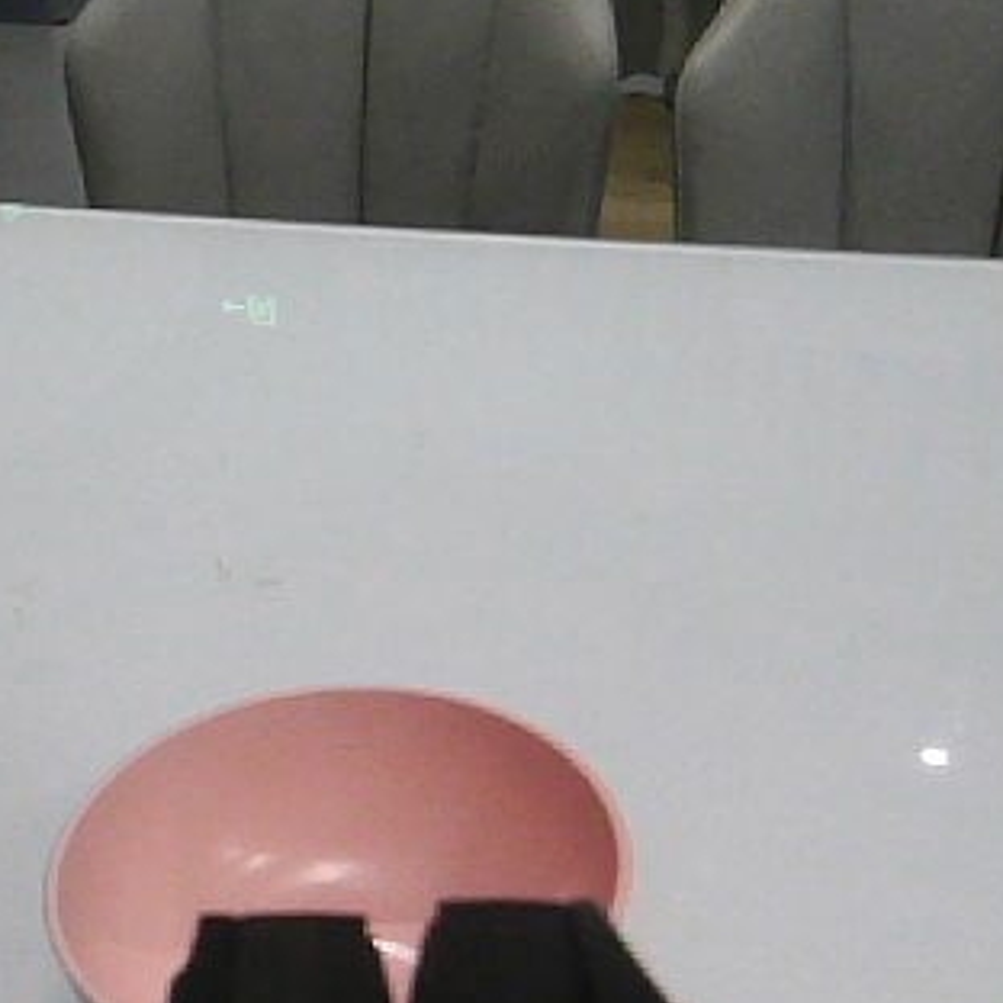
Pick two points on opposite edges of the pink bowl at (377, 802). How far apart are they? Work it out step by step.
Physical size: about 13.6 cm
Edge pixels: (48, 891), (619, 816)
Size in the image = sqrt((619 - 48)^2 + (891 - 816)^2) = 576 px
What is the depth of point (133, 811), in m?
0.40
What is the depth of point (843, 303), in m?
0.80
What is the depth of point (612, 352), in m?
0.76
